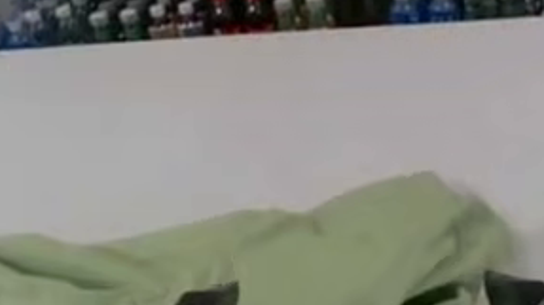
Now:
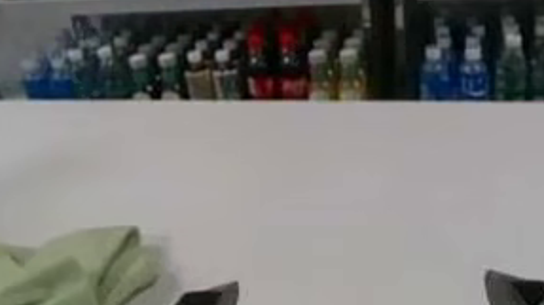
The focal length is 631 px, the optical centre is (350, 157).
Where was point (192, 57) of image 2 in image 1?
[155, 12]
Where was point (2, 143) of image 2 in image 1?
out of view
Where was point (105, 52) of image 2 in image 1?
[63, 11]
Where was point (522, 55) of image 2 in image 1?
out of view
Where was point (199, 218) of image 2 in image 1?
[167, 154]
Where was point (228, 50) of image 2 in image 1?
[191, 2]
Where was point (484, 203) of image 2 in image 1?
[457, 120]
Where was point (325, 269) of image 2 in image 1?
[298, 193]
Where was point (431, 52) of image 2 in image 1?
out of view
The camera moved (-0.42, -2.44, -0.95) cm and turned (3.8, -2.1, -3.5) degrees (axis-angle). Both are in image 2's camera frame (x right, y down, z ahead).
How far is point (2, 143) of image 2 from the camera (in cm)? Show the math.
Same point in image 1: out of view, so can't triangulate
Depth by eye ≈ 59.9 cm
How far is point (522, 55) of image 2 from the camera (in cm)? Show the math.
Same point in image 1: out of view, so can't triangulate
Depth by eye ≈ 127.9 cm
